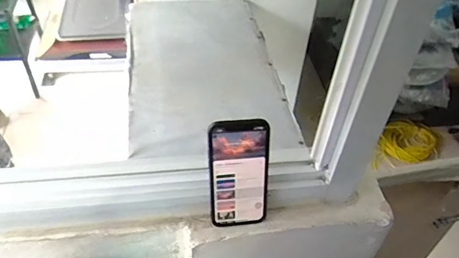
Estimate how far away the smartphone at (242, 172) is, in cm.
51.6
